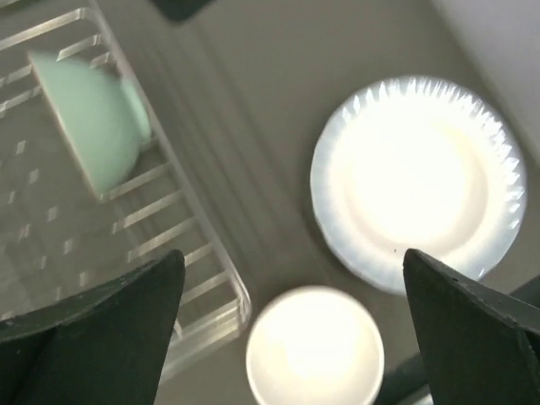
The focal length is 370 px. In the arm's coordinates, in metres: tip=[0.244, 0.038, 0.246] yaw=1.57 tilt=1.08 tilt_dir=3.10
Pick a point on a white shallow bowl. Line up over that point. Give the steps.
White shallow bowl: pixel (314, 354)
Going straight down, the gripper lands at: (279, 273)
Error right in the image ~ 0.035 m
Error up in the image ~ -0.078 m
Image right, in the arm's axes = (cos(yaw), sin(yaw)) = (cos(1.57), sin(1.57)) = (0.001, 1.000)
Image up, in the arm's axes = (-sin(yaw), cos(yaw)) = (-1.000, 0.001)
Move = error right * image right + error up * image up = 0.035 * (0.001, 1.000) + (-0.078) * (-1.000, 0.001) = (0.078, 0.035) m
Goal = tip + move = (0.244, 0.038) + (0.078, 0.035) = (0.322, 0.073) m
Length of the move = sqrt(0.078**2 + 0.035**2) = 0.085 m
Lined up before the move (within 0.02 m)? 0.085 >= 0.02, so no
